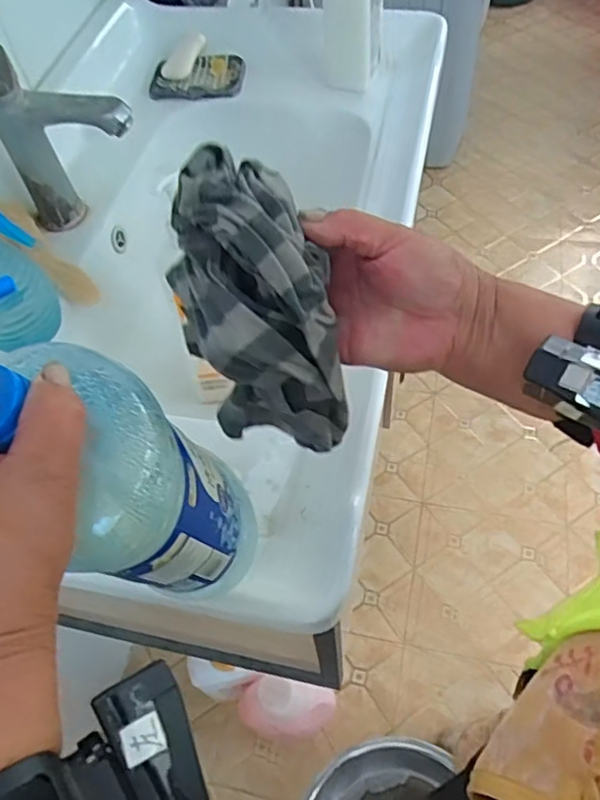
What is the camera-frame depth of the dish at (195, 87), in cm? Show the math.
Edge pixels: (150, 82), (245, 73)
Actual size parallel to the image plane ≈ 12.2 cm
Size in the image = √((245 - 150)² + (82 - 73)²) = 95 px
Focal length ≈ 620 px
Distance = focal length × actual size / size in the image = 620 × 12.2 / 95 = 79.6 cm
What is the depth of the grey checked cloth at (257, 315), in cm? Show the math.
Edge pixels: (203, 144), (240, 438)
Actual size parallel to the image plane ≈ 16.8 cm
Size in the image = √((240 - 203)² + (438 - 144)²) = 296 px
Distance = focal length × actual size / size in the image = 620 × 16.8 / 296 = 35.2 cm
